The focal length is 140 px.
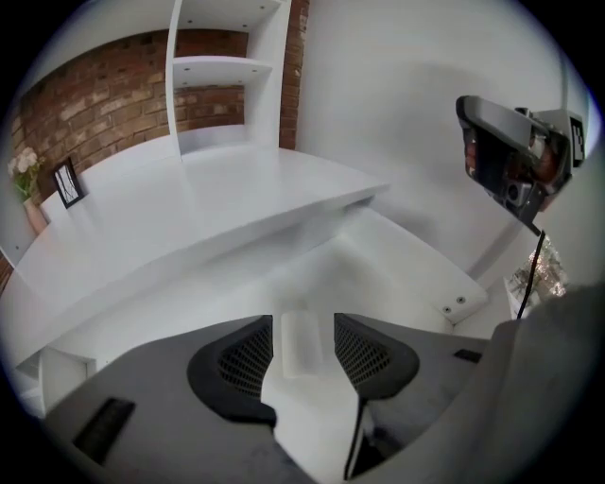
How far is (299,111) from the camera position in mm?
638

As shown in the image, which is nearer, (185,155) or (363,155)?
(185,155)

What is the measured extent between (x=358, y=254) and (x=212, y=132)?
664mm

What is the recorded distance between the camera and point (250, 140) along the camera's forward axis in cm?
48.3

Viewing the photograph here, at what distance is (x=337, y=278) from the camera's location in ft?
0.730

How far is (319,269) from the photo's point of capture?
22.9 cm

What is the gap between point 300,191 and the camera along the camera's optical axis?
0.468ft

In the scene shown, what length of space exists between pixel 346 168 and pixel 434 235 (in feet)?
1.543

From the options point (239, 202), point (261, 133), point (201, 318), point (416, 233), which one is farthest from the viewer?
point (416, 233)

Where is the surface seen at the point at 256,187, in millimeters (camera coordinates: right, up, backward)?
(-51, 58, -143)

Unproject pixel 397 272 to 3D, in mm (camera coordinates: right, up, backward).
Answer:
(164, -54, -223)

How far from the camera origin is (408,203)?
47.4 cm

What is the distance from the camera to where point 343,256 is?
25.3cm

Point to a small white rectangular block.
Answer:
[301,343]

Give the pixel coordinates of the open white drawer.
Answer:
[397, 269]

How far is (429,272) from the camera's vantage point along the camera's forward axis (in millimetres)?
184

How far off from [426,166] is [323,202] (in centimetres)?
51.8

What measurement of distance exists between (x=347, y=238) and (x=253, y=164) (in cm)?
22.2

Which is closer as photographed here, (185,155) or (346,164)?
(185,155)
